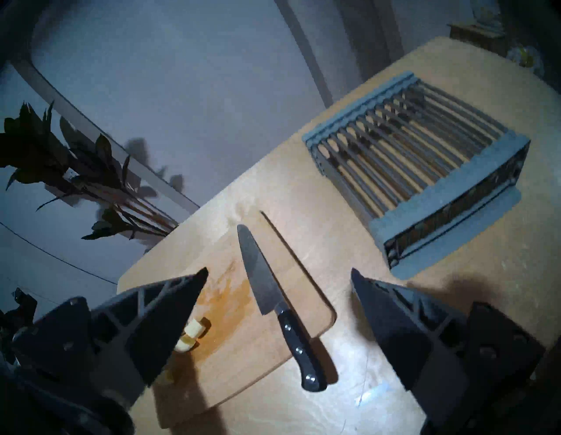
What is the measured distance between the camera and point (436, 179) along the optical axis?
0.865ft

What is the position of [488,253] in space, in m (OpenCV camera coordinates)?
(0.250, 0.042, 0.210)

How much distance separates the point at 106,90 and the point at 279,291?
61.41 inches

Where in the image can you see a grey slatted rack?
(418,170)

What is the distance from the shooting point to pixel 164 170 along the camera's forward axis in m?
1.546

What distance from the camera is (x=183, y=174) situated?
1.630 m

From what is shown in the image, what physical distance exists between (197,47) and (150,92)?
1.398ft

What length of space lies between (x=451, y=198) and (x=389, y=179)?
146 mm

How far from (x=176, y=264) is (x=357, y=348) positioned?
41.9 centimetres

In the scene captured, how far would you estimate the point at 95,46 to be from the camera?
34.45 inches

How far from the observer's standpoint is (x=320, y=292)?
0.966ft

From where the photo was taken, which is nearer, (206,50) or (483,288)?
(483,288)

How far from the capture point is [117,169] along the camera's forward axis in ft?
3.977

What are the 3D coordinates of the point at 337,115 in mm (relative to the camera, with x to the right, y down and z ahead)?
(95, -162, 328)

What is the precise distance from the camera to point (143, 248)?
190.4 cm

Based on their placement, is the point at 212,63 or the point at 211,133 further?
the point at 211,133

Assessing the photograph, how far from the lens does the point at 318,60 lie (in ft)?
4.712

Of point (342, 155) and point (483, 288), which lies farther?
point (342, 155)
